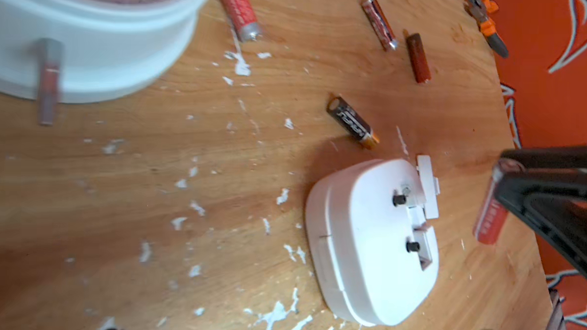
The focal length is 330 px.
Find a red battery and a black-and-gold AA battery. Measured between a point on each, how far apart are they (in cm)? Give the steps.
Red battery: at (236, 3), depth ~ 18.6 cm
Black-and-gold AA battery: at (337, 106), depth ~ 23.3 cm
Gap across the image ~ 7.8 cm
Depth gap = 23.3 - 18.6 = 4.7 cm
Straight-line distance = sqrt(gap across the image**2 + depth gap**2) = sqrt(7.8**2 + 4.7**2) = 9.1 cm
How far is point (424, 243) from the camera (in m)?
0.231
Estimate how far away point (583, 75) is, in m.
0.557
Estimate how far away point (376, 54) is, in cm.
30.6
